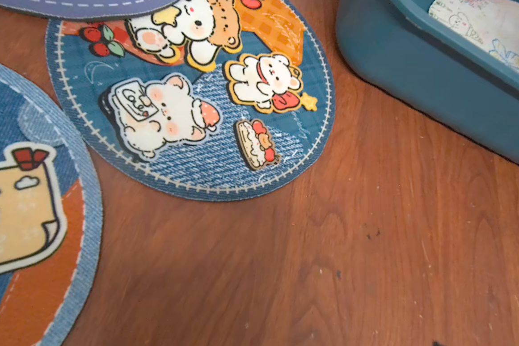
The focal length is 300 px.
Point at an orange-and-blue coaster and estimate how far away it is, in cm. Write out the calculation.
Location: (195, 90)
Endpoints: (84, 137), (320, 43)
Size in pixels = √((320 − 84)² + (137 − 43)²) = 254 px
True size ≈ 17.2 cm
Distance from the camera = focal length × true size / size in pixels = 300 × 17.2 / 254 = 20.3 cm
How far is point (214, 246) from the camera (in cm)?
16.0
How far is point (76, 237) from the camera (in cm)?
13.9
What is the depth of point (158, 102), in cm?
17.5
